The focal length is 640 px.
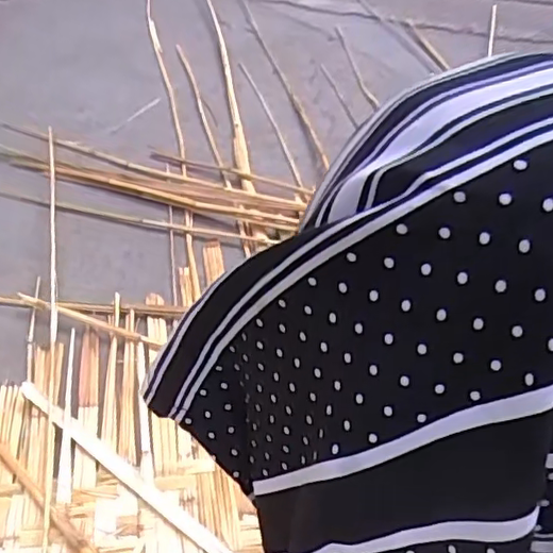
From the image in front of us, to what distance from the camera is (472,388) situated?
16.4 cm

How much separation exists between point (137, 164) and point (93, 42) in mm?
409

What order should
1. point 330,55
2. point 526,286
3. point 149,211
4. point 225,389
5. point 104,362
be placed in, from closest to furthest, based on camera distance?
point 526,286 < point 225,389 < point 104,362 < point 149,211 < point 330,55

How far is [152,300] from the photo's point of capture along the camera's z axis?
2.526 feet

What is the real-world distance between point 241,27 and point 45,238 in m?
0.778

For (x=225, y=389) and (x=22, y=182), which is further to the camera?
(x=22, y=182)

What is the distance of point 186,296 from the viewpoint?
30.93 inches

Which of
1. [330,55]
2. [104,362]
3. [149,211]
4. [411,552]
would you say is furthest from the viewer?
[330,55]

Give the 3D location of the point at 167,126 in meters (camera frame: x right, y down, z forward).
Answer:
(-0.185, -0.247, 1.100)

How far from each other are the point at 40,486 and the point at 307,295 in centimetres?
48.7

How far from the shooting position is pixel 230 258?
2.833 feet

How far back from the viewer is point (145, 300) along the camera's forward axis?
2.549 ft

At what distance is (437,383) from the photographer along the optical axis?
16.5 centimetres

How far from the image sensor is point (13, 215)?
2.956 feet

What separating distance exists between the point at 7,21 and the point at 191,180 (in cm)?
59.0

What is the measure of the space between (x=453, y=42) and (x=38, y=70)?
82.2cm

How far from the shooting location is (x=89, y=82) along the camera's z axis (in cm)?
116.1

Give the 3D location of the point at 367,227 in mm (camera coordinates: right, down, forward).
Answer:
(22, -12, 164)

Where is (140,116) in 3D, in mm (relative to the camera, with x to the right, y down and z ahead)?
(-232, -266, 1112)

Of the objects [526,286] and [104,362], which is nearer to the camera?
[526,286]

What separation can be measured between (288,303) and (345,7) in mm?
1485

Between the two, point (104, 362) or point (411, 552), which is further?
point (104, 362)

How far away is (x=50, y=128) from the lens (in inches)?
40.92
